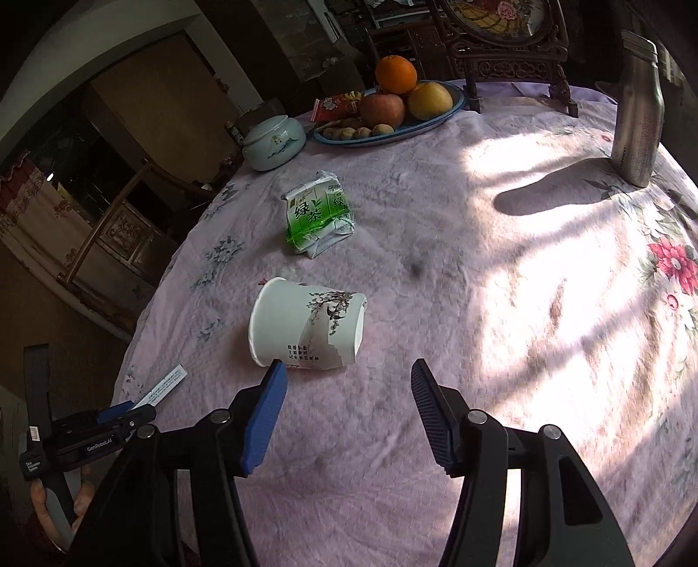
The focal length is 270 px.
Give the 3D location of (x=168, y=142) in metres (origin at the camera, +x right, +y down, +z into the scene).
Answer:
(-1.336, -1.138, 1.396)

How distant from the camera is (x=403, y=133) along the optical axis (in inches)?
13.78

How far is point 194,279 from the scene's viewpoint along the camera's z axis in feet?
1.25

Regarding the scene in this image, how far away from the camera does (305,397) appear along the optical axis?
213 mm

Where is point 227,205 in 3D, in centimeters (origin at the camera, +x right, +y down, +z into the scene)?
(-24.1, -18.1, 46.6)

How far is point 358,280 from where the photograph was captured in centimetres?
25.5

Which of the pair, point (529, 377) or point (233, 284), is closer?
point (529, 377)

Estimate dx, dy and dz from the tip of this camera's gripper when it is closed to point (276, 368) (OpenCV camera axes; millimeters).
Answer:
(-32, -7, -21)

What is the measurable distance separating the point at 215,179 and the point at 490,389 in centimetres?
219.1

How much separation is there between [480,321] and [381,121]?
0.36m

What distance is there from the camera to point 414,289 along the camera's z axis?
0.23 m

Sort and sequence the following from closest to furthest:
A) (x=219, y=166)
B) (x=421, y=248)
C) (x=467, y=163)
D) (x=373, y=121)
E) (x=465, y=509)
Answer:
(x=465, y=509) < (x=421, y=248) < (x=467, y=163) < (x=373, y=121) < (x=219, y=166)

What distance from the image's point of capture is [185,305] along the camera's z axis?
0.35 m

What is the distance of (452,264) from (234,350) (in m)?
0.24

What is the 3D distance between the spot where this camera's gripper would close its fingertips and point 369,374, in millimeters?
80

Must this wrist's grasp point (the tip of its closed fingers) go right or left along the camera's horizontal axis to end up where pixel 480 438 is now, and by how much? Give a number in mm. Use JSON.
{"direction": "right", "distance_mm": 37}

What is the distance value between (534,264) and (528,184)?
116mm

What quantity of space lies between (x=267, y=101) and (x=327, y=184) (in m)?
2.24

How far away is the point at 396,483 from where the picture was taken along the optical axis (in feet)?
0.49

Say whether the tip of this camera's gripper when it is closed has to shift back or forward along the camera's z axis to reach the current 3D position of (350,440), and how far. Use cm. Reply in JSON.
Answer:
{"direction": "forward", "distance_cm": 5.1}

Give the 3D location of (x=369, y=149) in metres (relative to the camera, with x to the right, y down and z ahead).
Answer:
(0.030, -0.239, 0.389)

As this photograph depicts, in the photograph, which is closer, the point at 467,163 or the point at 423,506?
the point at 423,506

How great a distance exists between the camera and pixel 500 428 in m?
0.07

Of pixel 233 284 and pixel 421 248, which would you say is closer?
pixel 421 248

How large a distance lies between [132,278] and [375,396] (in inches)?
72.98

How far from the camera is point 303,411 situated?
206 millimetres

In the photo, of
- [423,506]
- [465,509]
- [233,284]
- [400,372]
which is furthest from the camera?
[233,284]
